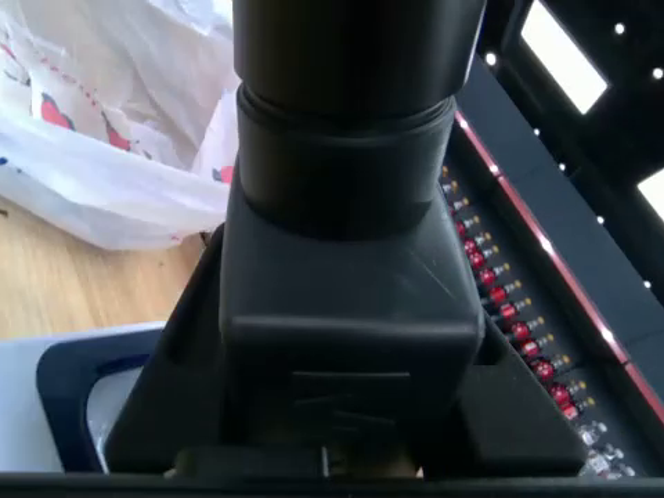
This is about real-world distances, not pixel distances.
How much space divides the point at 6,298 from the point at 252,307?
180 millimetres

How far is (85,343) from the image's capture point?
4.83 inches

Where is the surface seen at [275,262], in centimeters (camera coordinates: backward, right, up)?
(-6.7, -0.8, -0.2)

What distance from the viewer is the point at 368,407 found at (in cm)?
7.0

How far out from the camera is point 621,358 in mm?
1988

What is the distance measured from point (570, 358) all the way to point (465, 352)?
232.0cm

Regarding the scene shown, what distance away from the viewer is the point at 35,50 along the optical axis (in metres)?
0.31

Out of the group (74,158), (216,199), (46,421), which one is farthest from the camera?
(216,199)

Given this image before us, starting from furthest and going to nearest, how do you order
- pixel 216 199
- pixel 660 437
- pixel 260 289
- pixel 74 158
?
pixel 660 437 → pixel 216 199 → pixel 74 158 → pixel 260 289

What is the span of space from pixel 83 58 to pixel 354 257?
41.1 cm

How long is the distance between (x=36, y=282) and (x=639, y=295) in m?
2.71

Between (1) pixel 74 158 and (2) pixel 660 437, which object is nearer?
(1) pixel 74 158

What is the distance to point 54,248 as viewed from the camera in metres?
0.23

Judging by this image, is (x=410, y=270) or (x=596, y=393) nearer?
(x=410, y=270)

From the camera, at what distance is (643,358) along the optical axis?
2.22 metres

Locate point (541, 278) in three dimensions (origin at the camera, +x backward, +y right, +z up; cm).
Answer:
(-217.4, 94.5, -13.8)

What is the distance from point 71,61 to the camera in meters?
0.35

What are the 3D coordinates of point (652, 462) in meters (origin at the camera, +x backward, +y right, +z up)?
(-2.006, 1.309, -0.882)

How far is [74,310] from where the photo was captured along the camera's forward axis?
22.1 cm

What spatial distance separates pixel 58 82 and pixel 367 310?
1.147ft

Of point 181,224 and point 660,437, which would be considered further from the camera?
point 660,437

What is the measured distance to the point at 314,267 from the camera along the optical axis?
6.7 cm

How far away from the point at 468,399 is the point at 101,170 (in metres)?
0.20
